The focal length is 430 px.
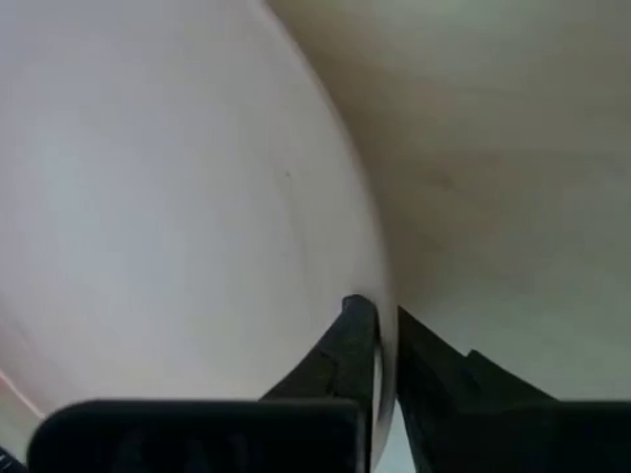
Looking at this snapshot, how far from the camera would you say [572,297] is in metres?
0.089

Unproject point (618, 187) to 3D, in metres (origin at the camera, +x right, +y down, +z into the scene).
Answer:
(0.058, -0.009, 0.078)

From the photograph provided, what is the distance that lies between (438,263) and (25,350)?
18.9 centimetres

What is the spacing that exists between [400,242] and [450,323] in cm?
2.5

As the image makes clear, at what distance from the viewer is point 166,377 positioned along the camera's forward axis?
17.4 cm

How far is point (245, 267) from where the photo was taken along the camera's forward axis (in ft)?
0.458

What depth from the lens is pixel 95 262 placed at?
6.83 inches

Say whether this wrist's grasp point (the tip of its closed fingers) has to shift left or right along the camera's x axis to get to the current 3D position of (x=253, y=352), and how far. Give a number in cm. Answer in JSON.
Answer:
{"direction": "left", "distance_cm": 3.7}

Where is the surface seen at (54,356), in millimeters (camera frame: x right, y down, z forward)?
(-116, 53, 191)

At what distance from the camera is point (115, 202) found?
0.510 feet

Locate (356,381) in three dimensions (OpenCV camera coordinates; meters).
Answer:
(0.006, 0.022, 0.063)

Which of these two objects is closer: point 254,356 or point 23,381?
point 254,356

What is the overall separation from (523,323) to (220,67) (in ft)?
0.327

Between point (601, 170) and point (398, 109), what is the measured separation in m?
0.041

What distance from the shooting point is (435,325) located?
10.7 cm

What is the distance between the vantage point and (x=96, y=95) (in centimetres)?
13.8

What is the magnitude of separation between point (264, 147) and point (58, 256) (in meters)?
0.117

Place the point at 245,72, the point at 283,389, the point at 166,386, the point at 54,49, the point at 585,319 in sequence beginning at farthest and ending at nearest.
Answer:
the point at 166,386 > the point at 54,49 > the point at 245,72 > the point at 585,319 > the point at 283,389

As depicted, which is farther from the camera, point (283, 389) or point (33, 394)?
point (33, 394)

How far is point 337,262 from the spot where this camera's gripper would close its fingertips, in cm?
1.7

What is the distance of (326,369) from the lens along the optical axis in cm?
6.7

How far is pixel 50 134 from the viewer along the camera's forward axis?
15.5 centimetres

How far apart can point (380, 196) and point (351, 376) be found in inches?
1.87

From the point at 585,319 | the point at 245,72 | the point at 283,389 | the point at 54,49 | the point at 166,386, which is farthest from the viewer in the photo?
the point at 166,386

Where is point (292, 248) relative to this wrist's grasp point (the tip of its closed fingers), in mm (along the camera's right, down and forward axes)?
(-22, -16, 19)

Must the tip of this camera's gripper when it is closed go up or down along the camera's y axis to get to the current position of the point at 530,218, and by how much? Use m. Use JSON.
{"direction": "up", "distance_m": 0.023}

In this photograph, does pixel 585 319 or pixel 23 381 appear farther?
pixel 23 381
